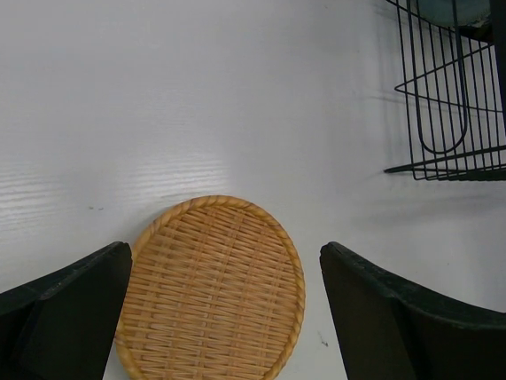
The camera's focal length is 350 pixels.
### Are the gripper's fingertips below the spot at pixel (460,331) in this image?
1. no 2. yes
1

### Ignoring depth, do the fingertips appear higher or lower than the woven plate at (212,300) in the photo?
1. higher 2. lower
1

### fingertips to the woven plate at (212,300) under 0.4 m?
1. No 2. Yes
2

